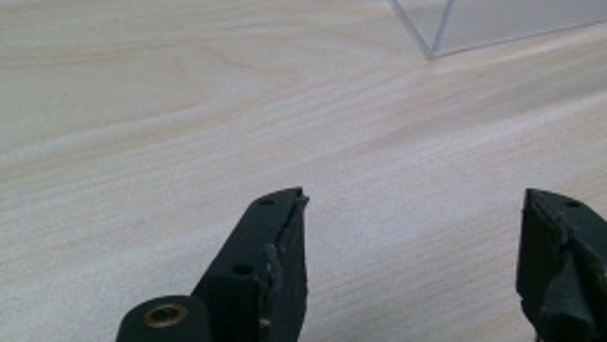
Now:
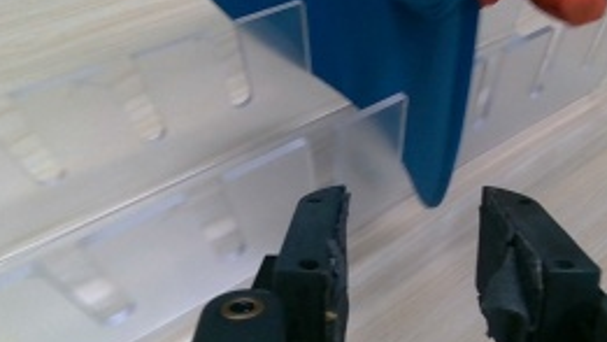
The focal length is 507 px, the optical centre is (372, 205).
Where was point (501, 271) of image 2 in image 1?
on the gripper
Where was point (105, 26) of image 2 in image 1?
out of view
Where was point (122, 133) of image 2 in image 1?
out of view
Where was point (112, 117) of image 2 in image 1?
out of view
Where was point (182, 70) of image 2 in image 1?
out of view
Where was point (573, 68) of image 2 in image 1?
out of view
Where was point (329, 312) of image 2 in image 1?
on the gripper
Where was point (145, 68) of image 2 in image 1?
out of view
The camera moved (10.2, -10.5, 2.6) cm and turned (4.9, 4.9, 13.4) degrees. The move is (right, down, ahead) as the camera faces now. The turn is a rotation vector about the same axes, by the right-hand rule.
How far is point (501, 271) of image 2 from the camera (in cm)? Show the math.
In image 1: it moves with the camera, so can't triangulate
Estimated depth ≈ 9.4 cm
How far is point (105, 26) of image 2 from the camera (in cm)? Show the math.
In image 1: out of view, so can't triangulate
Estimated depth ≈ 28.8 cm
